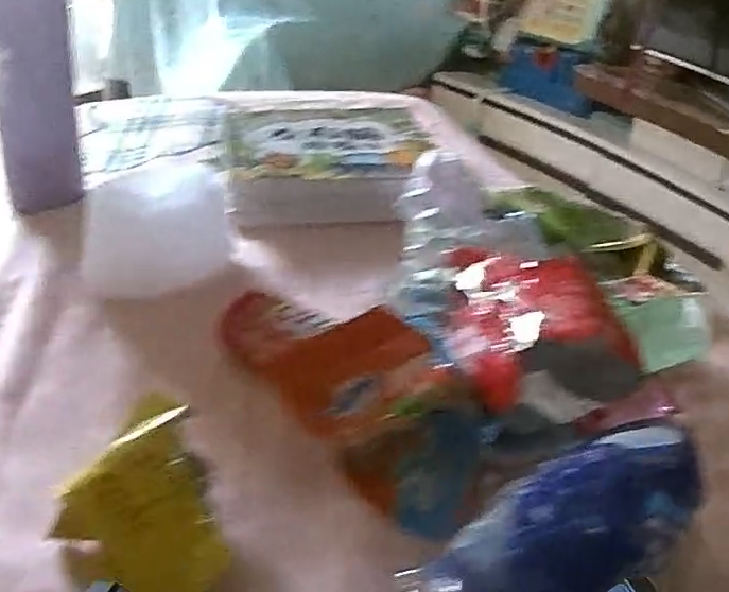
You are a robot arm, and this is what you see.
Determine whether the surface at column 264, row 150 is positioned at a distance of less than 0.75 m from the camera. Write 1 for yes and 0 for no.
1
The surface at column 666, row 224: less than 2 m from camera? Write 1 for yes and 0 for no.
1
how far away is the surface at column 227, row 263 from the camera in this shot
0.347 m.
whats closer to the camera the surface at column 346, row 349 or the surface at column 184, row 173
Closer: the surface at column 346, row 349
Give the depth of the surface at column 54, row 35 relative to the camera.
Estimated at 0.388 m.
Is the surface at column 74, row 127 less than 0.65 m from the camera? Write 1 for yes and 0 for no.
1
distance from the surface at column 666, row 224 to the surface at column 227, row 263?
It's about 1.113 m.
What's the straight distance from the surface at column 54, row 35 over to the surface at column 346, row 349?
About 0.324 m.
